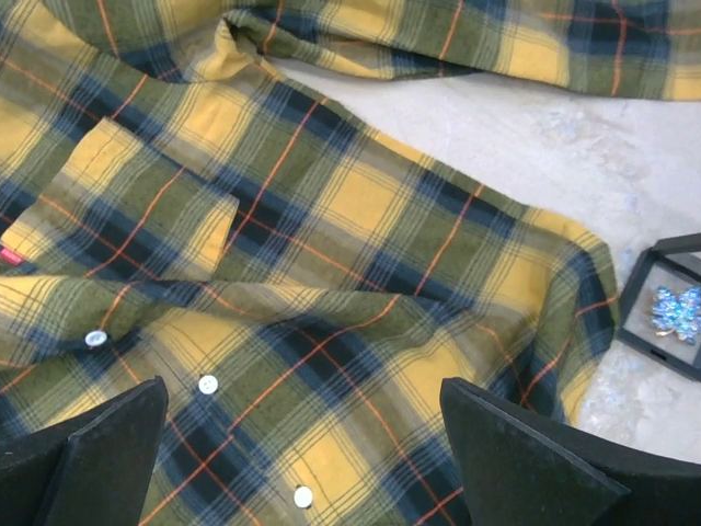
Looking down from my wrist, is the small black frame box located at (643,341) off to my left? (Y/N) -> N.
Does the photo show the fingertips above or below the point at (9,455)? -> Above.
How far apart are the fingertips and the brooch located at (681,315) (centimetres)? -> 31.3 centimetres.
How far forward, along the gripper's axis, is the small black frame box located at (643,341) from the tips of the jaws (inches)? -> 4.6 inches.
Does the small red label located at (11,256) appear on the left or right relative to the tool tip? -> Left.
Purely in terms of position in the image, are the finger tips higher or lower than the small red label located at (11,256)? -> Lower.
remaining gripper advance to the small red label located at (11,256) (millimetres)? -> 176 millimetres.
